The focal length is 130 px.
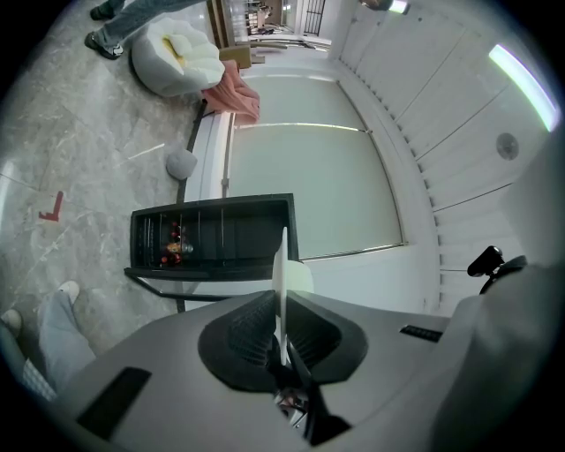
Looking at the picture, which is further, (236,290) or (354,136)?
(354,136)

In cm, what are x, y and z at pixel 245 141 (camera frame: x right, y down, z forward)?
(-44.3, -102.5, 142.2)

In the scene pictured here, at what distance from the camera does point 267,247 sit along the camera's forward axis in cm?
85.5

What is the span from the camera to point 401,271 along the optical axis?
1.035 metres

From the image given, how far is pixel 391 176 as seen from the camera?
139.2 cm

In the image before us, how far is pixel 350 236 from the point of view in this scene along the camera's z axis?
4.124 feet

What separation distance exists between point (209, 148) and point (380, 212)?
1.996 m

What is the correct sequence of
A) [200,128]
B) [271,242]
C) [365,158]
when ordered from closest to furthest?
1. [271,242]
2. [200,128]
3. [365,158]

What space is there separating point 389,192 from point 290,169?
1.283 metres

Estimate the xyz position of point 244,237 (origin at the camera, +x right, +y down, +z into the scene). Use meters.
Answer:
(-0.252, 0.076, 0.852)

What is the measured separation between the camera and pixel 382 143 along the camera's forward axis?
142.5 centimetres

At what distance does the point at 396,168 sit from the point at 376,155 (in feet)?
1.093

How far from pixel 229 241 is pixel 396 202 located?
1.895 meters

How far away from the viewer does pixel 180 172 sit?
950 millimetres

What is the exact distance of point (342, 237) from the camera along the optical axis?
1250 mm

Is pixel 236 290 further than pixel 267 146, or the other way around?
pixel 267 146

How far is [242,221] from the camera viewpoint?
2.841 feet
